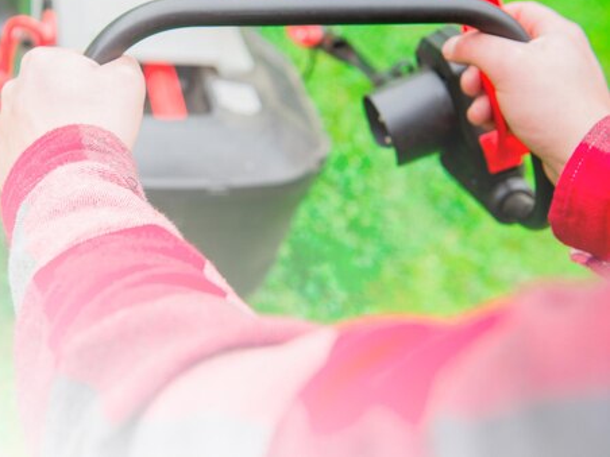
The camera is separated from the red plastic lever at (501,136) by 89 cm.
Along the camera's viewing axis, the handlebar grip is 78 cm out.
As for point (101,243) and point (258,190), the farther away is point (258,190).
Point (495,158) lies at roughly 91 cm from the camera.
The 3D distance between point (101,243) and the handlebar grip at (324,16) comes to 23 cm.
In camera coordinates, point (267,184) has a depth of 107 cm.
